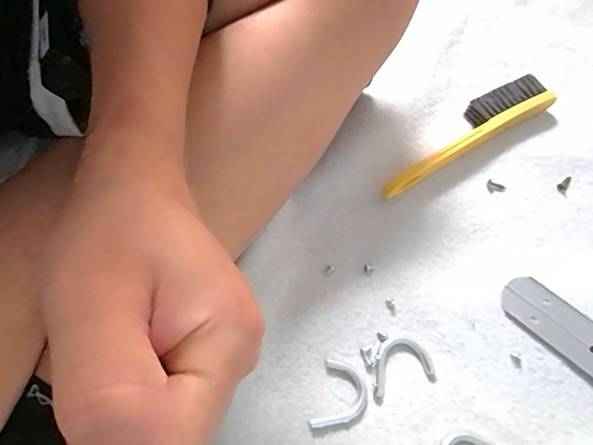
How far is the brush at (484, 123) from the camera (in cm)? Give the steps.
Edges: (382, 189), (553, 92)
True size across the view ≈ 16.1 cm
Size in the image = √((553 − 382)² + (189 − 92)²) = 197 px
Focal length ≈ 400 px
Distance from the camera = focal length × true size / size in the image = 400 × 16.1 / 197 = 32.7 cm
